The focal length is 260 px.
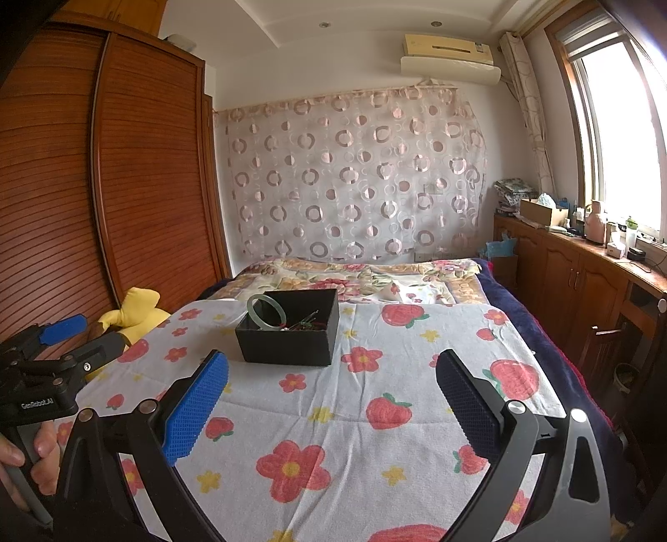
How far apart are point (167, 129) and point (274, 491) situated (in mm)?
1374

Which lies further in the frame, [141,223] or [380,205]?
[380,205]

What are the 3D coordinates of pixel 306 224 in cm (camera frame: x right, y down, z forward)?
(-22.9, -49.9, 220.6)

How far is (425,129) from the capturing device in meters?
1.746

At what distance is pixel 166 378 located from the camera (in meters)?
0.303

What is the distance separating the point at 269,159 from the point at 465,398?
2334 mm

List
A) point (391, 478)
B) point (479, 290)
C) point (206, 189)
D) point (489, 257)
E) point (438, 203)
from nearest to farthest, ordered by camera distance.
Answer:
point (391, 478) < point (479, 290) < point (206, 189) < point (489, 257) < point (438, 203)

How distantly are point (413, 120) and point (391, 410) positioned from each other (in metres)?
2.168

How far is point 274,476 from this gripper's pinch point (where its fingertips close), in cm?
15.9

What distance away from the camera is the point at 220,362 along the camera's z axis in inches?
4.02

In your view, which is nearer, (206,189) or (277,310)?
(277,310)

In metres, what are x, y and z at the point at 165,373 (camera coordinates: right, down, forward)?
(-0.255, 0.141, 0.315)

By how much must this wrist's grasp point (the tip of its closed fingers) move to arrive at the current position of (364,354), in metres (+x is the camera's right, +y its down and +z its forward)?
(0.044, 0.065, 0.216)

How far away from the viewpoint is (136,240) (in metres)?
0.807

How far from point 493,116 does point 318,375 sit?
246.7 cm

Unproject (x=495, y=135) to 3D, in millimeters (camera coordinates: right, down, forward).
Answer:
(1418, -1272, 1637)

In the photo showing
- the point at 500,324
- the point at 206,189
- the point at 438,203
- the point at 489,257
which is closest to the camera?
the point at 500,324

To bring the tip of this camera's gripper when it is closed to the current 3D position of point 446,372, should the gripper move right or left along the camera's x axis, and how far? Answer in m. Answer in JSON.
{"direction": "right", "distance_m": 0.046}

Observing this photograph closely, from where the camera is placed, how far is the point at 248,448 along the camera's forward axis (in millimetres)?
209

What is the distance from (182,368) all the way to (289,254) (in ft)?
6.714

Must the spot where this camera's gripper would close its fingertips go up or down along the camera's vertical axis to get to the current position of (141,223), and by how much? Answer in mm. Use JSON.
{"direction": "up", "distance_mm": 277}

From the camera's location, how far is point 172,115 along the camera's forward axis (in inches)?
34.81

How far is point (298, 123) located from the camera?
1.886 m

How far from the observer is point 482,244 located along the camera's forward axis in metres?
1.992

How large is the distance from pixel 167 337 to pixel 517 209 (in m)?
2.236

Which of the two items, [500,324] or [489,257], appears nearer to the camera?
[500,324]

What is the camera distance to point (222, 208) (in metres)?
2.252
